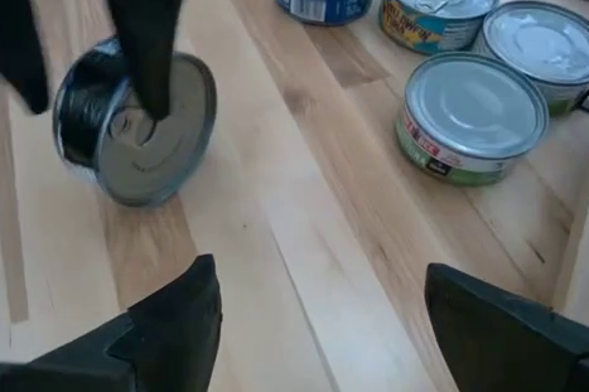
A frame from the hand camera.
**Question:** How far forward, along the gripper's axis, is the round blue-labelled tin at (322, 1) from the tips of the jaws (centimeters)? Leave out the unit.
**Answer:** 25.1

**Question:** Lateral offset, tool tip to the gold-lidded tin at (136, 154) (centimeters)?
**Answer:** left by 8.7

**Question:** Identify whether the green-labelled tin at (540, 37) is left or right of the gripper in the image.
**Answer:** right

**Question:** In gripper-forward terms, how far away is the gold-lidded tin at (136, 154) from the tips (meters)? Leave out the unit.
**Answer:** 0.104

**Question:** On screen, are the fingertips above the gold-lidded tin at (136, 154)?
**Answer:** no

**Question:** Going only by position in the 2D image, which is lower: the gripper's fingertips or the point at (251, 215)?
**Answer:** the gripper's fingertips

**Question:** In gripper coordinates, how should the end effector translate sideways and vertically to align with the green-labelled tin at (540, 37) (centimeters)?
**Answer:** right by 16.3 and up by 6.7

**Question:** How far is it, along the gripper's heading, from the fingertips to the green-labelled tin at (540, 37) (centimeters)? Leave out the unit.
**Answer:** 20.9

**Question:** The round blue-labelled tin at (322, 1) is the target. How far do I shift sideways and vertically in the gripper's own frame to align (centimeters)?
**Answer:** right by 1.4 and up by 9.3

